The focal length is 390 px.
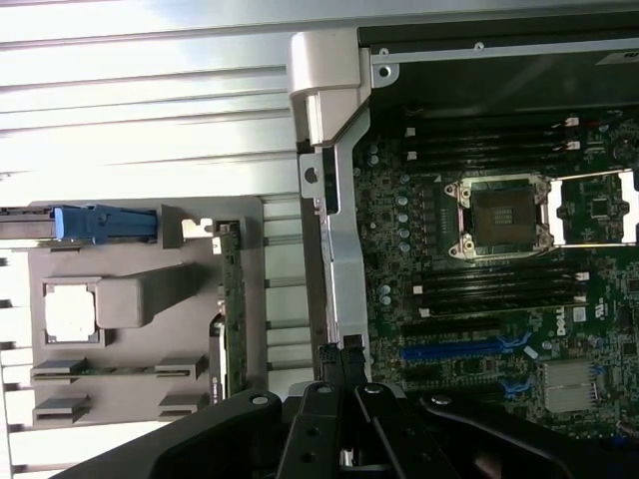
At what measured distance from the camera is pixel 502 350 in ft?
1.153

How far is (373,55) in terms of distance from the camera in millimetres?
201

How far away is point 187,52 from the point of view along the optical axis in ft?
1.193

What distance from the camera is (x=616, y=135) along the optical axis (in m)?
0.353

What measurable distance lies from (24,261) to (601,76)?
505 mm

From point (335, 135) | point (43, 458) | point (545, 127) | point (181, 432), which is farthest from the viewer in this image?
point (43, 458)

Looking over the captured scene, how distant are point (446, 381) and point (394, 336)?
0.209 ft

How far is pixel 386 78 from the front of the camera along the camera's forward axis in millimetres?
204

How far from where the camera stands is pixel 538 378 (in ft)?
1.174

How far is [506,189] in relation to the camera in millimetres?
351

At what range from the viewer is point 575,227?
35.5 centimetres

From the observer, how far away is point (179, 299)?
31.4cm

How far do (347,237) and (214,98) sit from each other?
23.1cm

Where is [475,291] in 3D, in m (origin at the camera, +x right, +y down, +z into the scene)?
(0.142, 0.043, 0.352)

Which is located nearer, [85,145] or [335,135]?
[335,135]

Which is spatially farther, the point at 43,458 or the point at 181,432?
the point at 43,458

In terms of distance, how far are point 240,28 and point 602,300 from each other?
0.418 meters

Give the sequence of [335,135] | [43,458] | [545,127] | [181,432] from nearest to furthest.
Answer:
[181,432], [335,135], [545,127], [43,458]

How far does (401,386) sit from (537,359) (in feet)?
0.419

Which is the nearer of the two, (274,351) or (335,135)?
(335,135)

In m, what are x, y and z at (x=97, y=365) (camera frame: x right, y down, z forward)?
(-0.206, 0.114, 0.364)

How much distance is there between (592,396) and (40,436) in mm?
522

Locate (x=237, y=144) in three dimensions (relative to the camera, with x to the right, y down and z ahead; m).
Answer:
(-0.076, -0.093, 0.366)
